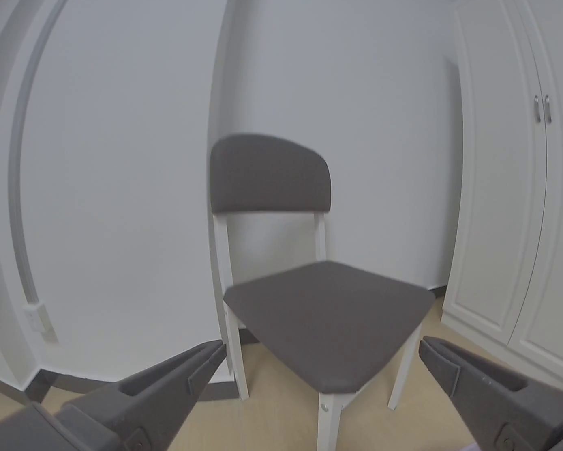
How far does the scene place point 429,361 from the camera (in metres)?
0.063

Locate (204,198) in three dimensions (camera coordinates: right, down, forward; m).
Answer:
(-0.184, -0.064, 0.498)

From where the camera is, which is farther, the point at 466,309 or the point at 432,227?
the point at 432,227

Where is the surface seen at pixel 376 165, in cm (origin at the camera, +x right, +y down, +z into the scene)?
(42.4, -28.1, 87.4)

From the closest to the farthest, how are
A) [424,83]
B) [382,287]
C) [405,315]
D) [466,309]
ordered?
[405,315], [382,287], [466,309], [424,83]

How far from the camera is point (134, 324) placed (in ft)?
1.623

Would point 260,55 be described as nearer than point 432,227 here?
Yes

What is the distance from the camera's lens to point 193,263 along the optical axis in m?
0.511

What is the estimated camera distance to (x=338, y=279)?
509 millimetres

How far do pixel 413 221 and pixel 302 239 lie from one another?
0.613 metres

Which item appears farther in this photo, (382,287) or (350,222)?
(350,222)

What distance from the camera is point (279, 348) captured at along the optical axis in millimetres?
284

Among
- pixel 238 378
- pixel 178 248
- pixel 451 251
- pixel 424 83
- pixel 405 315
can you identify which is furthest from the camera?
pixel 451 251

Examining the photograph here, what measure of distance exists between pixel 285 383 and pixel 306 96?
3.601ft

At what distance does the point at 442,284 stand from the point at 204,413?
1.455 m

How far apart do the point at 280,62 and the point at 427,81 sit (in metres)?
0.817

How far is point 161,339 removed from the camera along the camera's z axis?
0.512 meters

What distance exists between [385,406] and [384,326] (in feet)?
1.568

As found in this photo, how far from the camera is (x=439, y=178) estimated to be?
0.959 m

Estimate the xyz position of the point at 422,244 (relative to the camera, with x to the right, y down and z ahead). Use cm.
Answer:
(78.3, 9.7, 100.1)

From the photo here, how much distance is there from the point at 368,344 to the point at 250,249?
611 millimetres

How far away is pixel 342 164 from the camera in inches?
33.26

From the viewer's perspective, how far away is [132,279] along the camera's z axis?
0.484m
